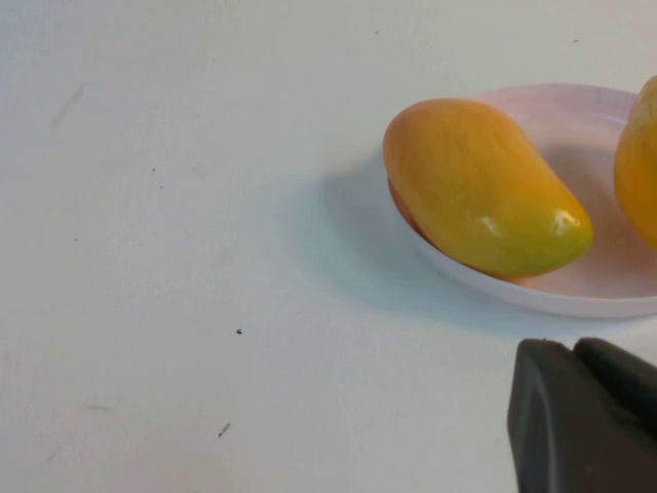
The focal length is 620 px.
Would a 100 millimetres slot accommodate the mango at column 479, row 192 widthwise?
yes
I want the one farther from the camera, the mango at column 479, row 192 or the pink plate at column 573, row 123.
the pink plate
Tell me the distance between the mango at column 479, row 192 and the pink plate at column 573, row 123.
155 millimetres
